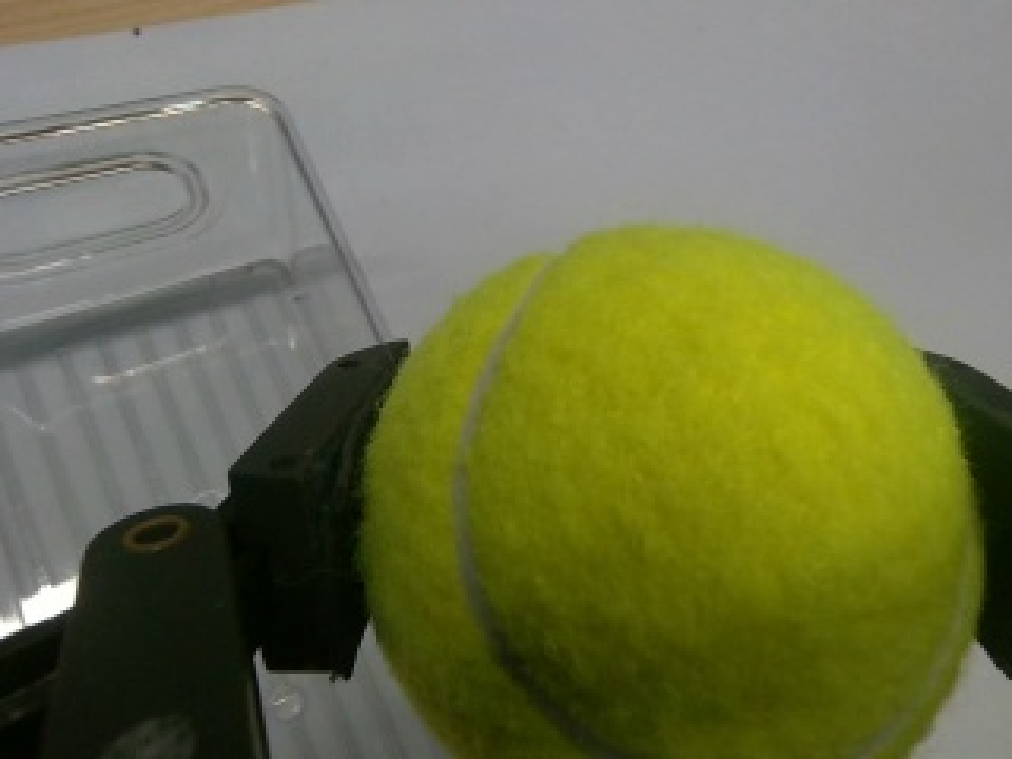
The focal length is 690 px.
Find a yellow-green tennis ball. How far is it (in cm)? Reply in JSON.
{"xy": [668, 539], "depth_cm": 6.0}
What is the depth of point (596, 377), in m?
0.065
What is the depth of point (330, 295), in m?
0.225
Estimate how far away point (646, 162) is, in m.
0.281
